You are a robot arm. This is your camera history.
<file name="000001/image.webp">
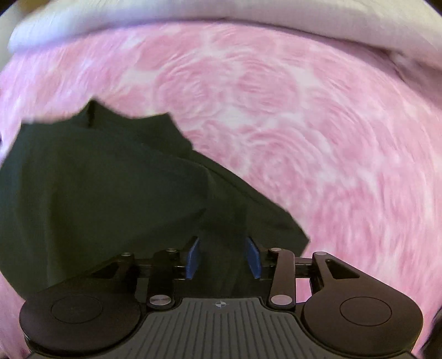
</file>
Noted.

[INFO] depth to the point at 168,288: 62mm
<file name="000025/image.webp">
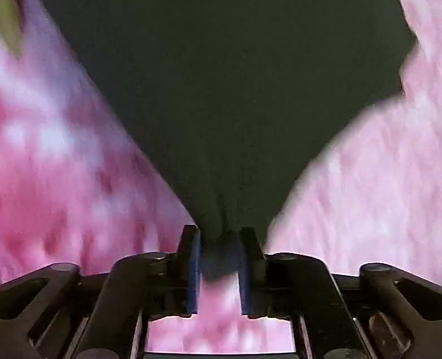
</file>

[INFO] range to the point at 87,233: 180mm
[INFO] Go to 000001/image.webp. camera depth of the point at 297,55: 305mm
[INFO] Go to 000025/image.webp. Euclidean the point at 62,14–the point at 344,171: 229mm
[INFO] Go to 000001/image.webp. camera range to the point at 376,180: 231mm
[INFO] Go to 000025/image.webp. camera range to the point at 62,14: 138mm
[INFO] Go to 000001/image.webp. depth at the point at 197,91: 281mm
